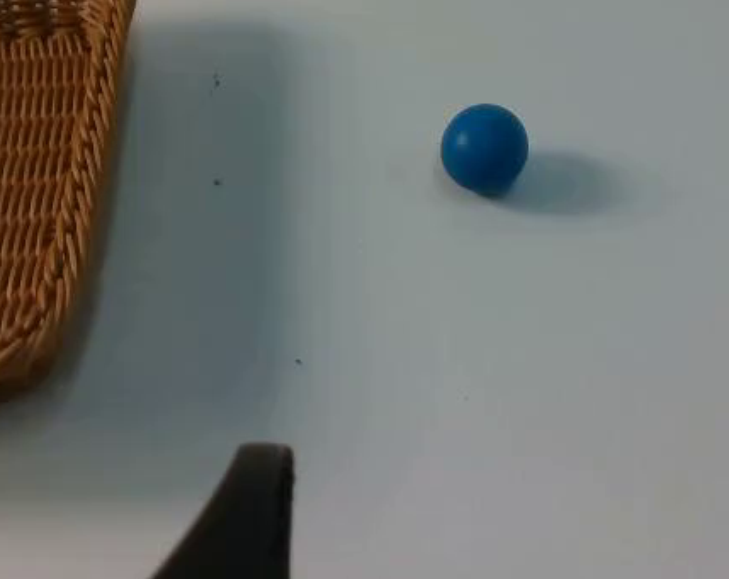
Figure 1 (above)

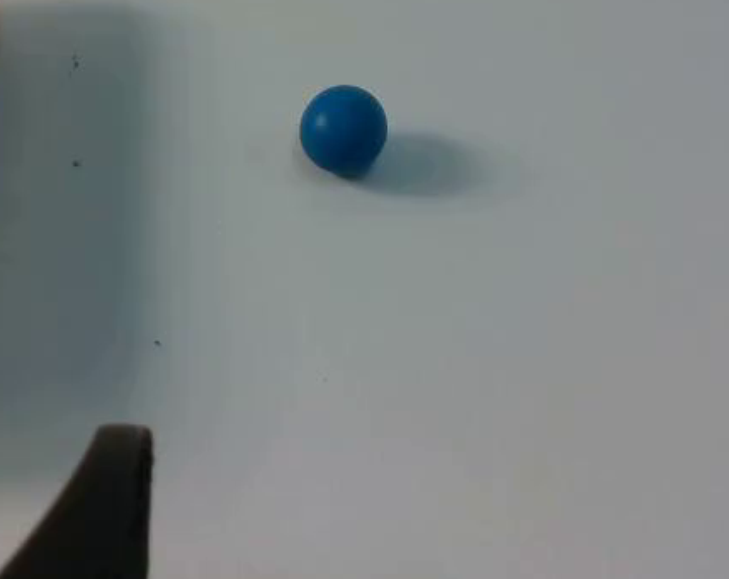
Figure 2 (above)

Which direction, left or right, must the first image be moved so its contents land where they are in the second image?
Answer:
left
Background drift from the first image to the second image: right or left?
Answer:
left
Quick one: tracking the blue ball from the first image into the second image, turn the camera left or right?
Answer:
left
